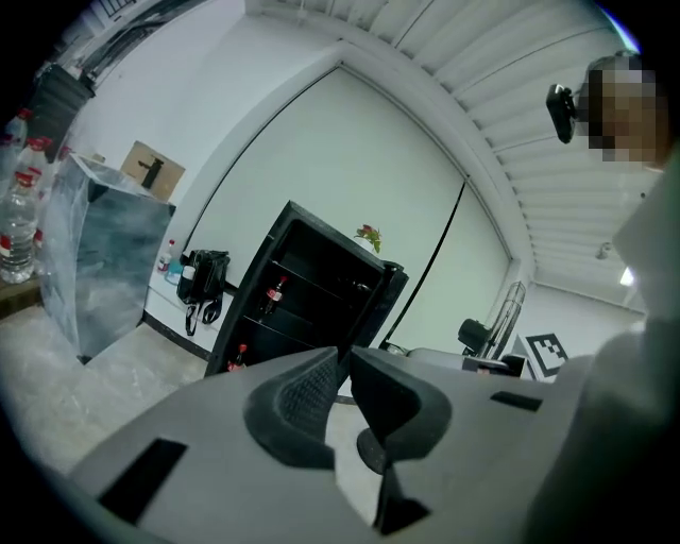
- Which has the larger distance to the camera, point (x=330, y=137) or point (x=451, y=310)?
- point (x=451, y=310)
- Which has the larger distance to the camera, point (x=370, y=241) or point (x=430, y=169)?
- point (x=430, y=169)
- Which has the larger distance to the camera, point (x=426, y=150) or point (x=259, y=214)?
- point (x=426, y=150)
